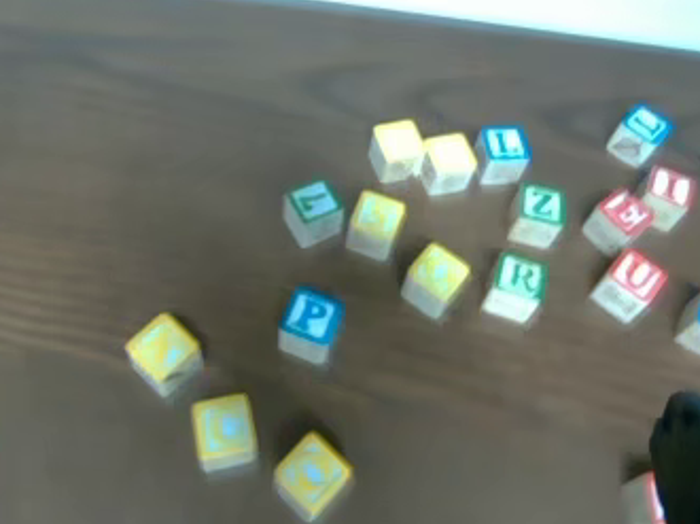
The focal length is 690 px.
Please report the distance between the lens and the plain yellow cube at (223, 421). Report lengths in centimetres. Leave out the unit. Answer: 36.8
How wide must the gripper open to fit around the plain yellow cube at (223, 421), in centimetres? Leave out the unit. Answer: 3.1
